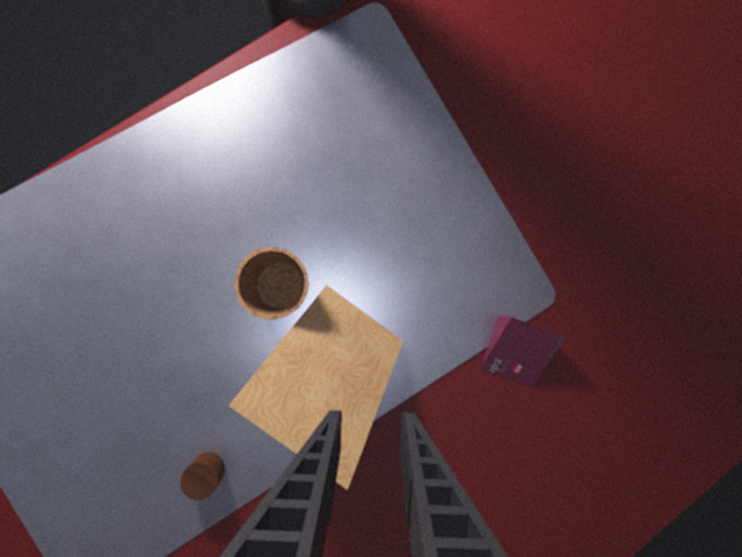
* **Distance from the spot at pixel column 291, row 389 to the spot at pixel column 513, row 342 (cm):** 19.2 centimetres
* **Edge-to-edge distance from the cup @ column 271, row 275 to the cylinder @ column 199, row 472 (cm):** 12.2 centimetres
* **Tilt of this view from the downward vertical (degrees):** 6°
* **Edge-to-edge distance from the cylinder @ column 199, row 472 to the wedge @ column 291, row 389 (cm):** 7.5 centimetres
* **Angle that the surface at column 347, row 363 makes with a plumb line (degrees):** 38°
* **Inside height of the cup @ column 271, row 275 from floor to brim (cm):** 5.1 centimetres
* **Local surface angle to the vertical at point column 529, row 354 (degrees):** 61°
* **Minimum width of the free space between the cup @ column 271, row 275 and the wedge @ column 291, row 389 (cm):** 0.5 centimetres
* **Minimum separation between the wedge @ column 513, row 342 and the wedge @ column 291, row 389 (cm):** 7.3 centimetres
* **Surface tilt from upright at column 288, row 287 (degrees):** 90°
